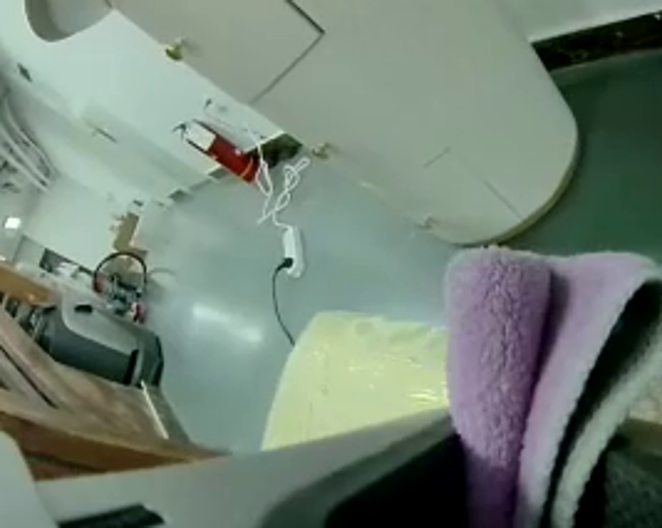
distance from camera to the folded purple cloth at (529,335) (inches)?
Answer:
I'd estimate 3 inches.
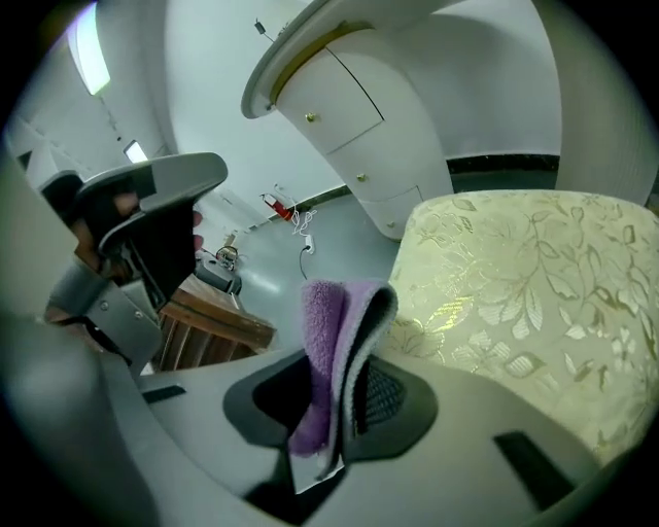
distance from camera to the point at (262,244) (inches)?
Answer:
I'd estimate 87 inches.
